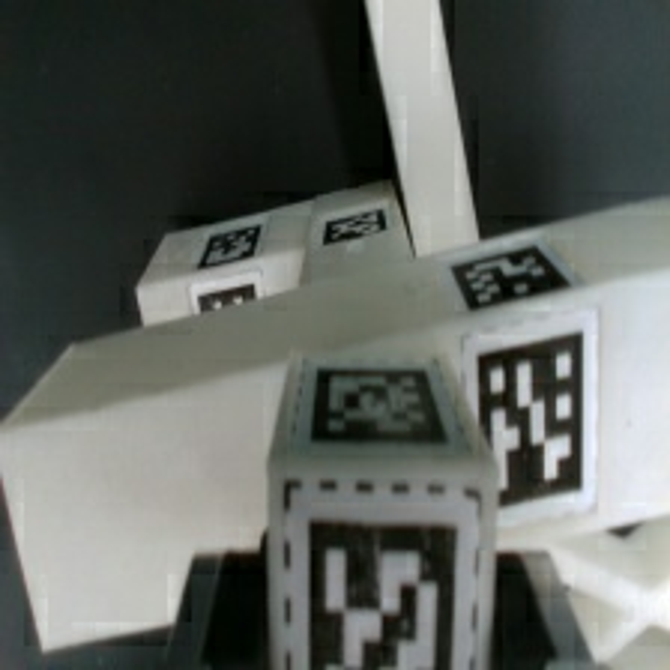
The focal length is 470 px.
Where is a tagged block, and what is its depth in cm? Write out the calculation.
Location: (381, 495)
Endpoints: (270, 514), (492, 514)
Size in pixels = 492 - 270 = 222 px
True size ≈ 3.0 cm
Depth = focal length × true size / size in pixels = 470 × 3.0 / 222 = 6.4 cm
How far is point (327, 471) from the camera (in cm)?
6.3
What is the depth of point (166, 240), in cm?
18.8
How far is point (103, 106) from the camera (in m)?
0.185
